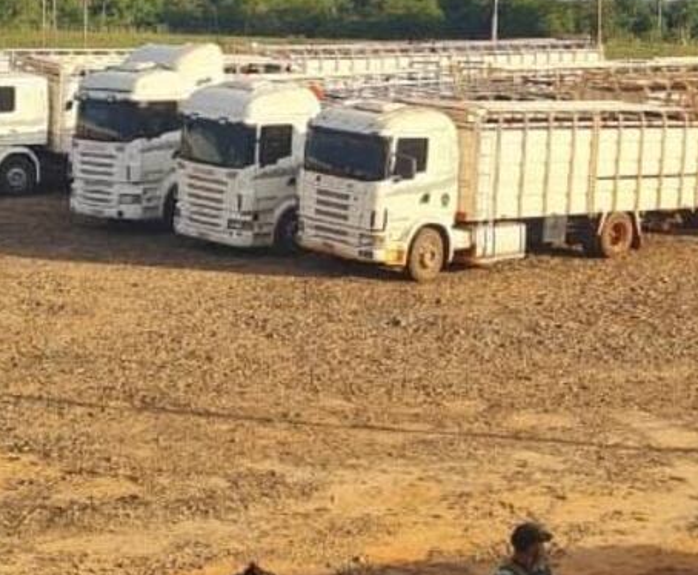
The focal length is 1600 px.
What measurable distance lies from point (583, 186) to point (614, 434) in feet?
33.8

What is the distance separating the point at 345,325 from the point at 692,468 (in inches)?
270

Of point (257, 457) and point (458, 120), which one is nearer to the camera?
point (257, 457)

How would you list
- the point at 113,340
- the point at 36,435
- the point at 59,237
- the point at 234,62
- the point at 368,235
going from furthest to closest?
the point at 234,62 > the point at 59,237 > the point at 368,235 > the point at 113,340 > the point at 36,435

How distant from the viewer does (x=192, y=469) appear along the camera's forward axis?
1396cm

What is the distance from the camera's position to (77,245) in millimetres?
26174

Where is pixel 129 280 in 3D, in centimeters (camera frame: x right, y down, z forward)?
(-315, -10, 2300)

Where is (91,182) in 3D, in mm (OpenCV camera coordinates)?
(-4390, -1794, 27360)

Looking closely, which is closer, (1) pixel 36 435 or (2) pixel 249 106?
(1) pixel 36 435

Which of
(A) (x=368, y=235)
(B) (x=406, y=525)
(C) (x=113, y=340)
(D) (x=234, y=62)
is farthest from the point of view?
(D) (x=234, y=62)

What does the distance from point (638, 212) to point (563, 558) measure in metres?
14.9

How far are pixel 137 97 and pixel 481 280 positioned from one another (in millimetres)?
7447

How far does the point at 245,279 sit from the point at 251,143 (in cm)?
248

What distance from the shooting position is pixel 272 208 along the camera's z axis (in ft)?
81.2

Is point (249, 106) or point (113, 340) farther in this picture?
point (249, 106)

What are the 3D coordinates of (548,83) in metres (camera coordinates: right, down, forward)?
(3.72, -3.80, 29.90)

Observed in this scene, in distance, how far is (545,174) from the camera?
24334 mm

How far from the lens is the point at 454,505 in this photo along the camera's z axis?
42.6 ft

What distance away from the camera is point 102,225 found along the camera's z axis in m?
28.5

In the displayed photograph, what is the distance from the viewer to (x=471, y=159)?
2341 cm

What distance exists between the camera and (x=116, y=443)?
1480 centimetres

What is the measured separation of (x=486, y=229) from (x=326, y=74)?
11973mm

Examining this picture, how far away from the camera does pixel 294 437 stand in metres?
15.0
